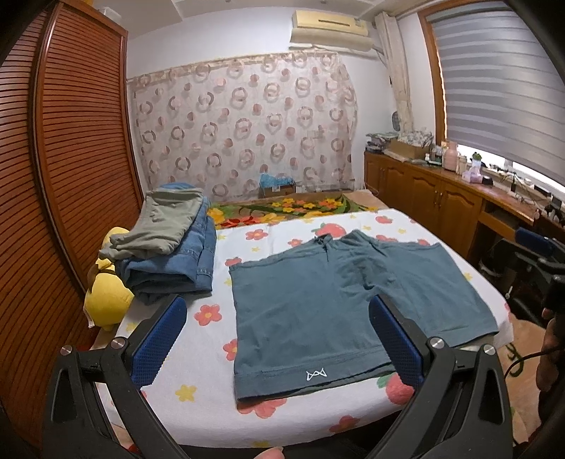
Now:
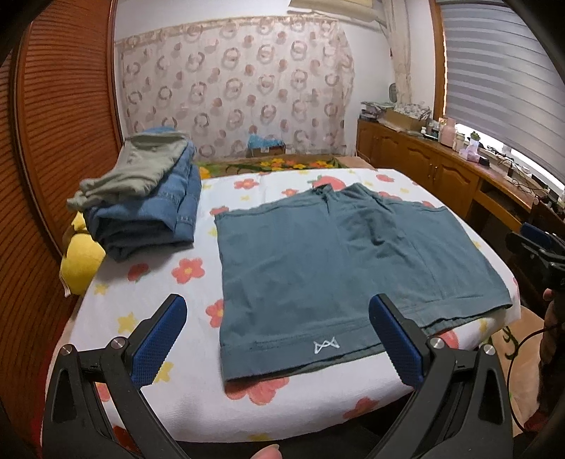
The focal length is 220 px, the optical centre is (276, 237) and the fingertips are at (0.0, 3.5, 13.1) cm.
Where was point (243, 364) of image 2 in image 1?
[251, 387]
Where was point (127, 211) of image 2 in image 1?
[155, 266]
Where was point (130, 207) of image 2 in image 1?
[157, 263]
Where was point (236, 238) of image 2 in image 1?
[248, 288]
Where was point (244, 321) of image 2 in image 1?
[253, 356]
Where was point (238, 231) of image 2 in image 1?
[249, 281]
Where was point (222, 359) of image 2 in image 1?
[235, 384]
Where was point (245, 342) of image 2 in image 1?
[253, 371]
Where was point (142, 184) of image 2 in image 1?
[166, 243]
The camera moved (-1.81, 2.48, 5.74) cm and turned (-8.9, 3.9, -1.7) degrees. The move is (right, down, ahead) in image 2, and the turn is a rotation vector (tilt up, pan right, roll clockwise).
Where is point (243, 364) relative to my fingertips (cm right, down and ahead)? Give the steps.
In image 1: (251, 387)
Lens distortion: too large to triangulate
Estimated depth ≈ 15.0 cm
Right of the camera ≈ -2.6 cm
Down from the camera ≈ 9.9 cm
From the fingertips = (right, down, depth) − fingertips = (-2.6, 9.9, 15.0) − (0.0, 3.5, 13.1) = (-2.6, 6.4, 1.9) cm
Would closing now pinch that exact spot? no
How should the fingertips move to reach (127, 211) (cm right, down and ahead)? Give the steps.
In image 1: (155, 266)
Lens distortion: too large to triangulate
Estimated depth ≈ 21.5 cm
Right of the camera ≈ -17.8 cm
Down from the camera ≈ -3.2 cm
From the fingertips = (right, down, depth) − fingertips = (-17.8, -3.2, 21.5) − (0.0, 3.5, 13.1) = (-17.8, -6.7, 8.4) cm
Would closing now pinch that exact spot? no
